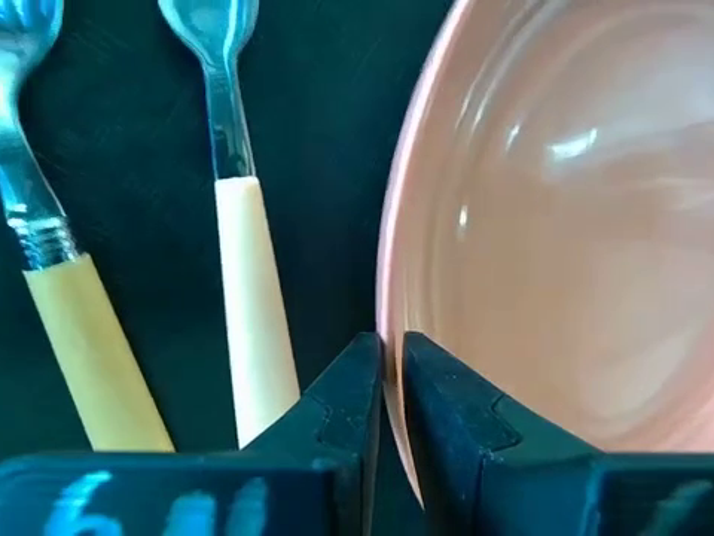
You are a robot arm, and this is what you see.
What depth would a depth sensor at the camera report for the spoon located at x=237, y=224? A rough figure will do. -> 0.12 meters
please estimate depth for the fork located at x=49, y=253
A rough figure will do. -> 0.10 meters
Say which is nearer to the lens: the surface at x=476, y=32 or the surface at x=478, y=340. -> the surface at x=476, y=32
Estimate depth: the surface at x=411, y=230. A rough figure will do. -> 0.12 meters
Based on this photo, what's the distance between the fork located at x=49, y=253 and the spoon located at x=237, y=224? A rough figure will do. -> 0.04 meters
